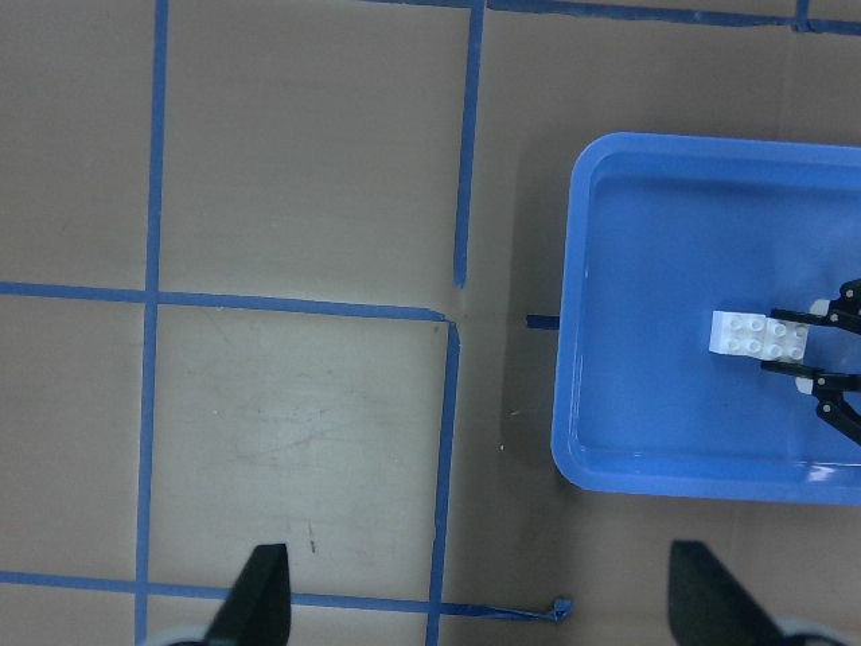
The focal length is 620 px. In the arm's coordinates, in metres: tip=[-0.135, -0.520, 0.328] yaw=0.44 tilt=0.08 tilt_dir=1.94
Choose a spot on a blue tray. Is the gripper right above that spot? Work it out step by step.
Blue tray: at (645, 404)
Going straight down, the gripper lands at: (451, 382)
Gap right in the picture ≈ 0.154 m
Gap up in the picture ≈ -0.021 m
Picture right, in the arm's axes = (cos(yaw), sin(yaw)) = (cos(0.44), sin(0.44)) = (0.905, 0.426)
Picture up, in the arm's axes = (-sin(yaw), cos(yaw)) = (-0.426, 0.905)
Move = gap right * picture right + gap up * picture up = 0.154 * (0.905, 0.426) + (-0.021) * (-0.426, 0.905) = (0.148, 0.047) m
Goal = tip + move = (-0.135, -0.520) + (0.148, 0.047) = (0.013, -0.473) m
Distance to move = sqrt(0.148^2 + 0.047^2) = 0.155 m
Lined up (within 0.02 m)? 0.155 >= 0.02, so no
